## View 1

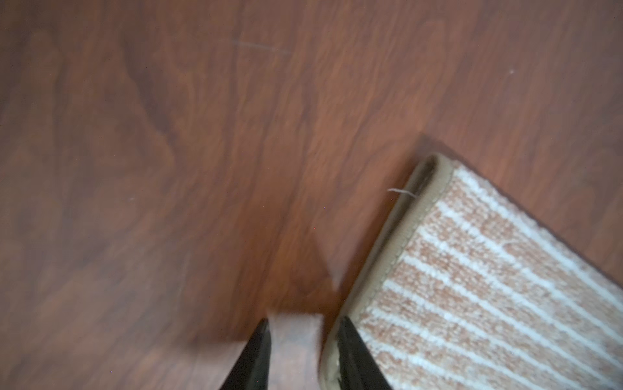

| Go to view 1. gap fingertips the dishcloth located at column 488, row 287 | 9.5 centimeters |
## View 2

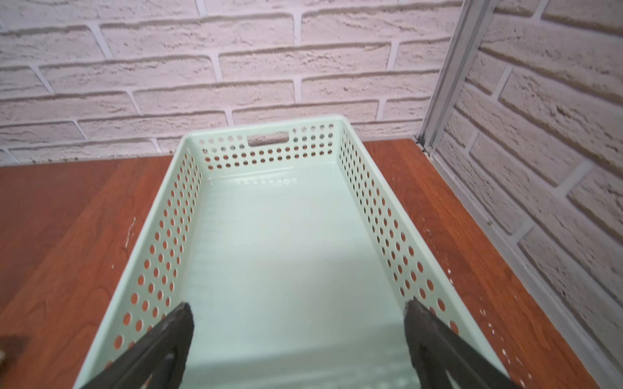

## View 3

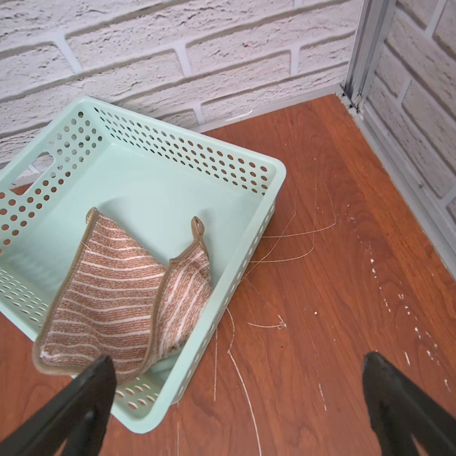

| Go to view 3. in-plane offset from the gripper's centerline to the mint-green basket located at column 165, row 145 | 11.7 centimeters left / 2.1 centimeters up |
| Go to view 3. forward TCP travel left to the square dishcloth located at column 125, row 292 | 17.6 centimeters |
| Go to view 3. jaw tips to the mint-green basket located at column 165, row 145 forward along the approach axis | 31.0 centimeters |
